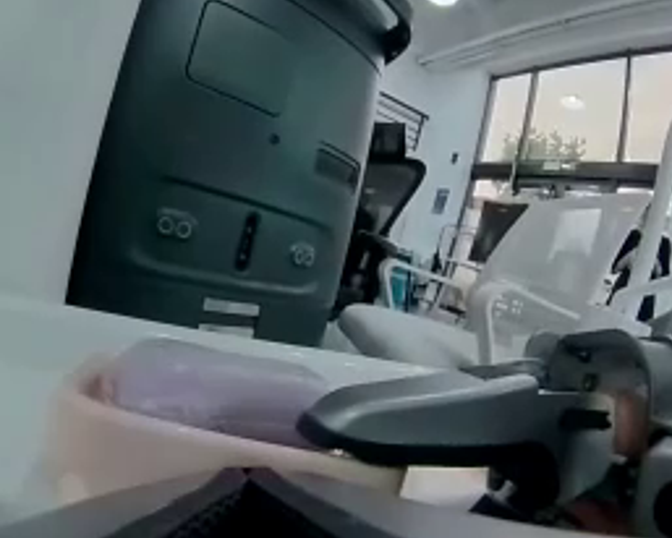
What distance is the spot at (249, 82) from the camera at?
20 in
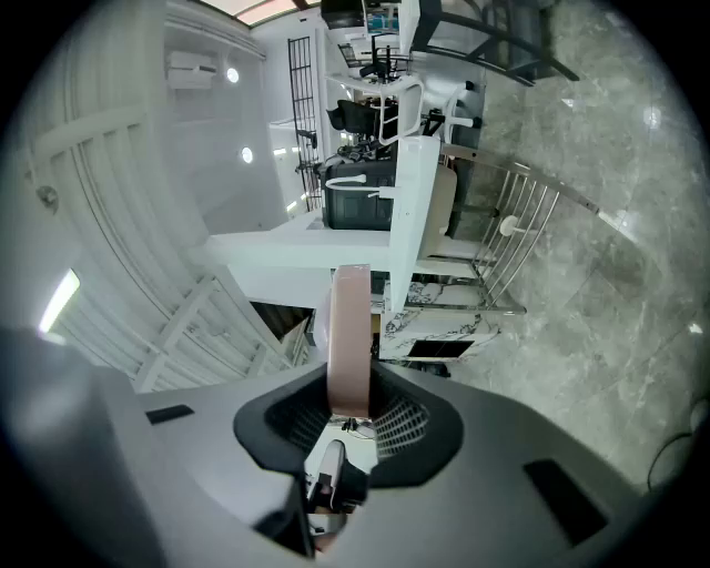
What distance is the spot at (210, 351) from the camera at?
73 in
